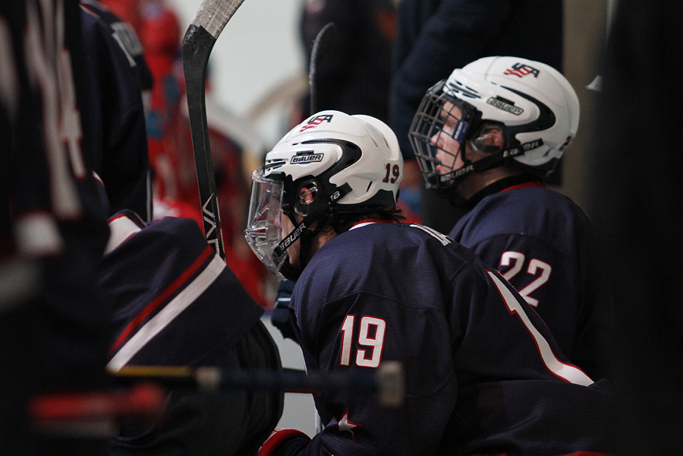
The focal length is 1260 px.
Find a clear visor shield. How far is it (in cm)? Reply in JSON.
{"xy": [265, 220], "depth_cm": 210.2}
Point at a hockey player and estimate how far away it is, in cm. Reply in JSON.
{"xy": [510, 194], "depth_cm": 232.2}
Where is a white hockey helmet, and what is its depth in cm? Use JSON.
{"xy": [502, 106], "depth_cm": 239.0}
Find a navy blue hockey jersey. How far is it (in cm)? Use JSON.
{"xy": [546, 264], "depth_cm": 219.6}
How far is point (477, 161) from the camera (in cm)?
241.4
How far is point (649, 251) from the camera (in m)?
1.198
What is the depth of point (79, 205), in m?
1.247
